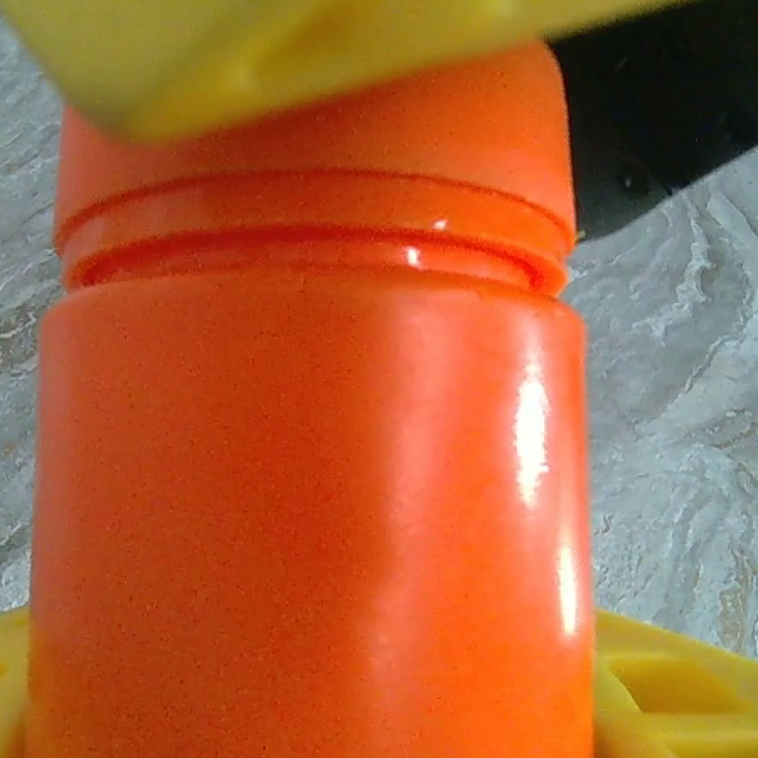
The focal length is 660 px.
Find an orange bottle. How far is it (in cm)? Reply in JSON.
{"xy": [305, 480], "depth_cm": 4.9}
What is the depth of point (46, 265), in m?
0.408
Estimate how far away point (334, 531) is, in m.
0.049
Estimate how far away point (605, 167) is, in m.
0.118
